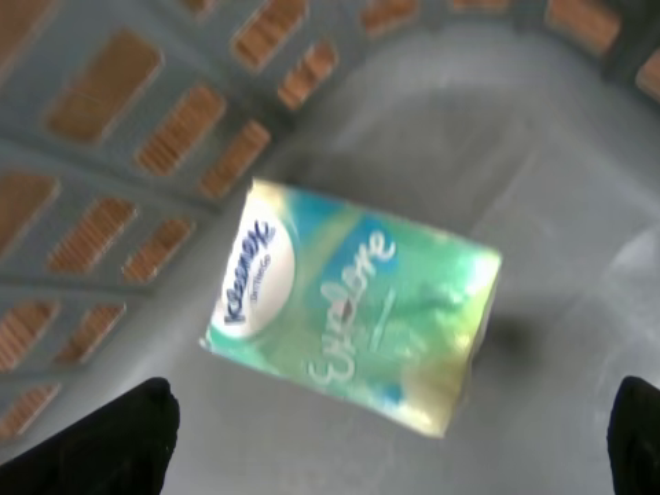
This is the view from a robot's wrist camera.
Measured from the camera, the tissue pack located at [352, 323] is 0.115m away.
Looking at the surface at [249, 433] and the surface at [497, 459], the one further back is the surface at [249, 433].
Seen from the camera, of the surface at [182, 297] and the basket located at [613, 179] the further one is the surface at [182, 297].
The basket located at [613, 179] and the tissue pack located at [352, 323] sit about 0.087m from each other.
